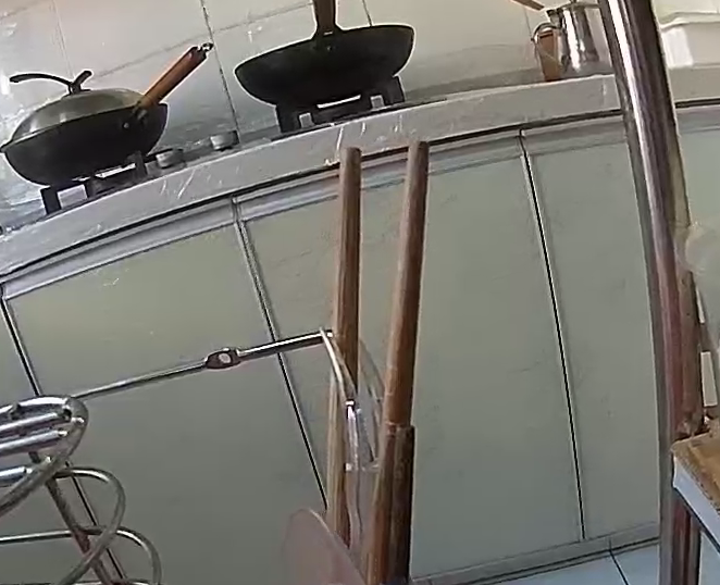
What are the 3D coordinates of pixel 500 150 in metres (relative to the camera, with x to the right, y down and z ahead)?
(0.185, -0.195, 0.875)

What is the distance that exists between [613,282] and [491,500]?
1.276 feet

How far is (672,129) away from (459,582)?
0.871 meters

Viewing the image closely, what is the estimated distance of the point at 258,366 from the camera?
0.947 metres

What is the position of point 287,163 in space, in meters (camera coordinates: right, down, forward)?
(-0.094, -0.172, 0.874)

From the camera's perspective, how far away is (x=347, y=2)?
1.357m

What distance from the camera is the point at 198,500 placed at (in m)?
1.001

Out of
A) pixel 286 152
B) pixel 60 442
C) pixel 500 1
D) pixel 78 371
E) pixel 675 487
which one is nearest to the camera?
pixel 60 442

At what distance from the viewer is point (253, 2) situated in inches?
53.55

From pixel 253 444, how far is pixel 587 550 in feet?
1.920

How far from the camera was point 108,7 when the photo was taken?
4.446ft

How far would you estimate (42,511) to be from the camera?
3.311 feet

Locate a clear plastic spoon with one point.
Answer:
(323, 573)

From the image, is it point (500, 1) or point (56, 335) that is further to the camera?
point (500, 1)

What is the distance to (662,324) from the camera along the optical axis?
17.68 inches

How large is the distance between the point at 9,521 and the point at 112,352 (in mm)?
400

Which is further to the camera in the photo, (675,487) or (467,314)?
(467,314)

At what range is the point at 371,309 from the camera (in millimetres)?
923
